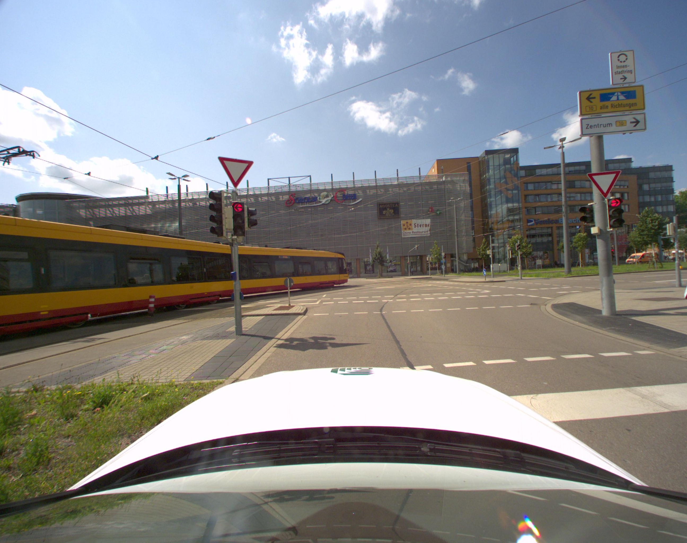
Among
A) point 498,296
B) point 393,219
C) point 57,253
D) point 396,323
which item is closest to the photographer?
point 396,323

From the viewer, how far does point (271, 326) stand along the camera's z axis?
709 centimetres

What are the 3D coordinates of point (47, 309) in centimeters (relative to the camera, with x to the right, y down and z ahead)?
(-878, 115, 751)

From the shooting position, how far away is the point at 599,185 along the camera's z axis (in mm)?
7158

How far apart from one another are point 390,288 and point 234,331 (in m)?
13.5

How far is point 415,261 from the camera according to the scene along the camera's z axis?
6385 centimetres

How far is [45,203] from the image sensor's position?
66.2 m

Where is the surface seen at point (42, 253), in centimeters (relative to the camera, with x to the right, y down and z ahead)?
(-906, -50, 761)

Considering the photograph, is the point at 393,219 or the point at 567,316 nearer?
the point at 567,316

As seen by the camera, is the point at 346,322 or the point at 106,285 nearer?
the point at 346,322

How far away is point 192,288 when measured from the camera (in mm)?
12402

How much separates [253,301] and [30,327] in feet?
25.6

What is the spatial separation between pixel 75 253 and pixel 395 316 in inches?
409

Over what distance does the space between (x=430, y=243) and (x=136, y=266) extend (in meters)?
58.8

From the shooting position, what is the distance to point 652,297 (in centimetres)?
952

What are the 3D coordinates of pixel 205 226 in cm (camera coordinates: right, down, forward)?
(-3587, -1065, 6430)

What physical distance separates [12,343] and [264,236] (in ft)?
195

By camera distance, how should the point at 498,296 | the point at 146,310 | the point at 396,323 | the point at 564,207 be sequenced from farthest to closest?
the point at 564,207 > the point at 498,296 > the point at 146,310 > the point at 396,323

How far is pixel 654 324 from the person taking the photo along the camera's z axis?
19.4 ft

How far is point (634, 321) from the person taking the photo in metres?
6.23

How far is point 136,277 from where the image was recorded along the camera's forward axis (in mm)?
9830

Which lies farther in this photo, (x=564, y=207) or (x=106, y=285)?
(x=564, y=207)

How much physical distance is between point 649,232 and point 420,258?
4064 centimetres
